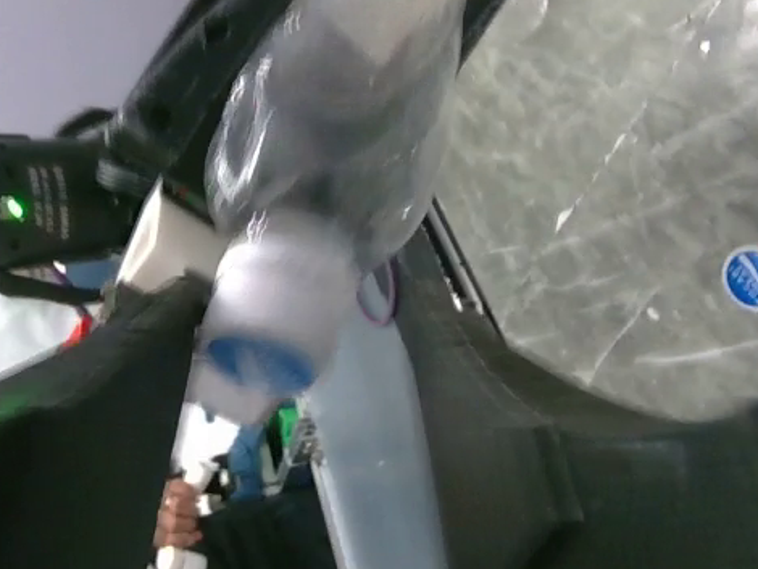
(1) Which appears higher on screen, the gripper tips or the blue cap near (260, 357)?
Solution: The gripper tips
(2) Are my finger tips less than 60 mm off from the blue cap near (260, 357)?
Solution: Yep
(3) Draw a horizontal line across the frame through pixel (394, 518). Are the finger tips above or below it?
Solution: Above
